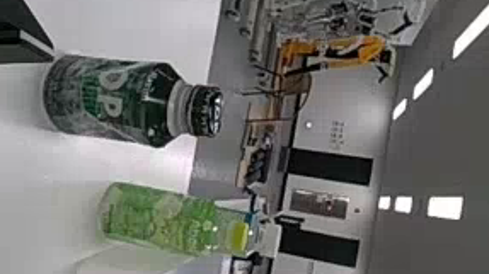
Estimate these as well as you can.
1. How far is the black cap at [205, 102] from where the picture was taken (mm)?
262 mm
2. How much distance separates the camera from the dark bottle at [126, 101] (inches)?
10.0 in
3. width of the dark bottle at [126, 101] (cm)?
5.6 cm
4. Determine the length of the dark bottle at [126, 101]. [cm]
13.1 cm
